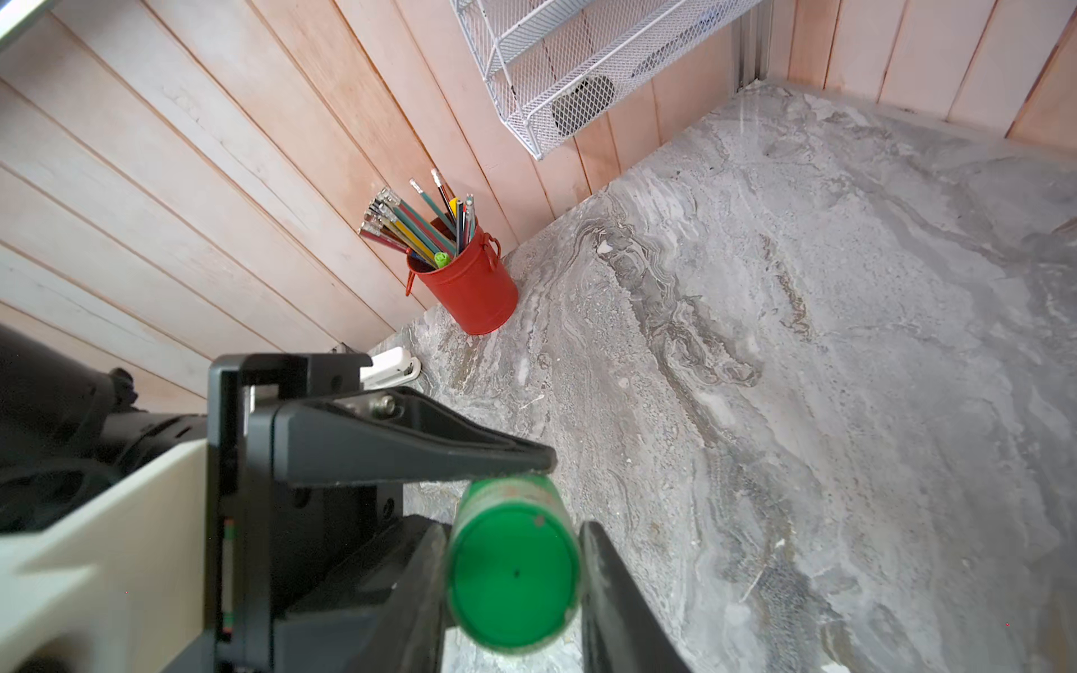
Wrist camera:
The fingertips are 24 cm off the tabletop.
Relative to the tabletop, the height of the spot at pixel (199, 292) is 18 cm.
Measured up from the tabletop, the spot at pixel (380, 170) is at 17 cm.
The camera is 34 cm above the tabletop.
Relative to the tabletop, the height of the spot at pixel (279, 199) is 21 cm.
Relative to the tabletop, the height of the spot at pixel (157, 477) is 29 cm.
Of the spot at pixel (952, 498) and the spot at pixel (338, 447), the spot at pixel (952, 498) is lower.
